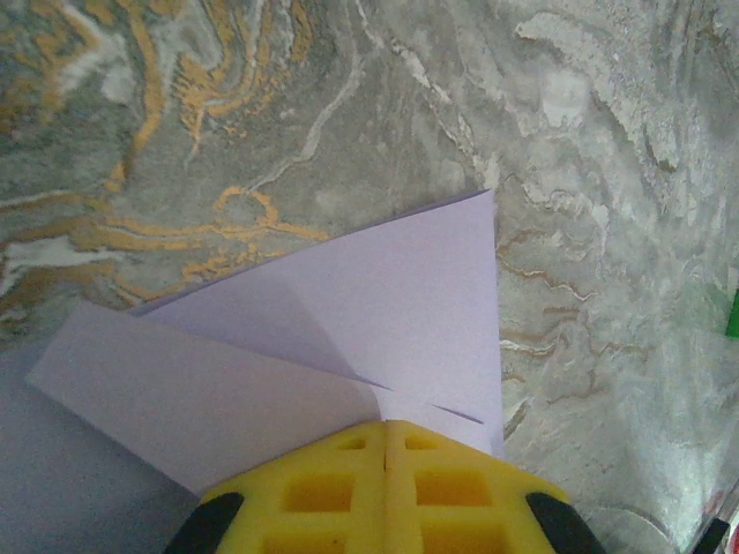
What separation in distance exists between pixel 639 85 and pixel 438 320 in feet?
0.373

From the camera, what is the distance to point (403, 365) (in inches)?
3.68

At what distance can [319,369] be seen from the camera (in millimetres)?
79

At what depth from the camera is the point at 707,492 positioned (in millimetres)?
331

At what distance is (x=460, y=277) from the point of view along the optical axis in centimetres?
10.1

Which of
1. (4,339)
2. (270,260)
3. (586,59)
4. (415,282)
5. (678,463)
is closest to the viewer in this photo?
(4,339)

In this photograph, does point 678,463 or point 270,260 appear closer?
point 270,260

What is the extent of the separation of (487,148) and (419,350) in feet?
0.157

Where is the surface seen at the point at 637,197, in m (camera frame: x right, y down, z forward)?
(0.094, -0.029, 0.161)

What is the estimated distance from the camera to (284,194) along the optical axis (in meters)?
0.071

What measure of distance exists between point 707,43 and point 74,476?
242 millimetres

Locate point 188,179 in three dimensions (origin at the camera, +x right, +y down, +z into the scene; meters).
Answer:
(-0.025, -0.013, 0.062)

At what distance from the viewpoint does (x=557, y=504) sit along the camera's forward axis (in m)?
0.060

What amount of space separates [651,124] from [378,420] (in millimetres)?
145

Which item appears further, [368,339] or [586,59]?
[586,59]

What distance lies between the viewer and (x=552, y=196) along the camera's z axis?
12.3 cm

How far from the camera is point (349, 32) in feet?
0.243

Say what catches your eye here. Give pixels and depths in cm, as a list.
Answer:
- paper plane (348,329): 8.3 cm
